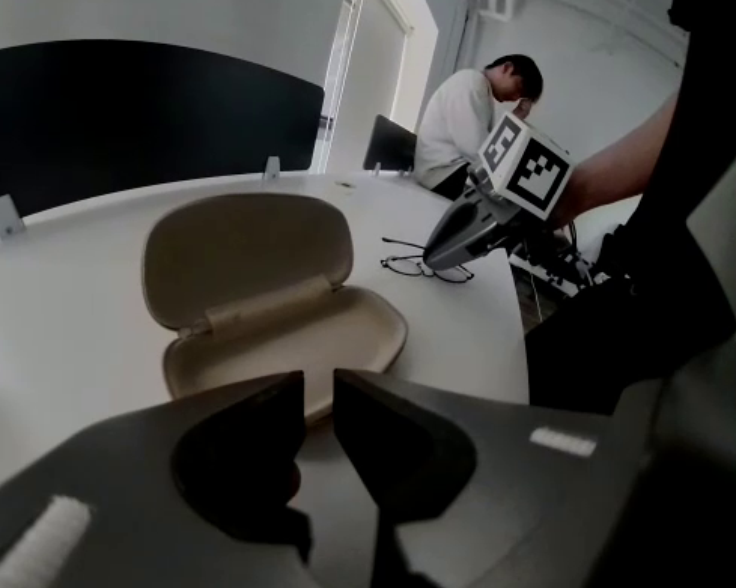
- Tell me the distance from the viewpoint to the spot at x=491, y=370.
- 213 mm
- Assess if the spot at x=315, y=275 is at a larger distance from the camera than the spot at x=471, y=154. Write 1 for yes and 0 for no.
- 0
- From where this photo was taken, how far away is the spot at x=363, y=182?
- 740 mm
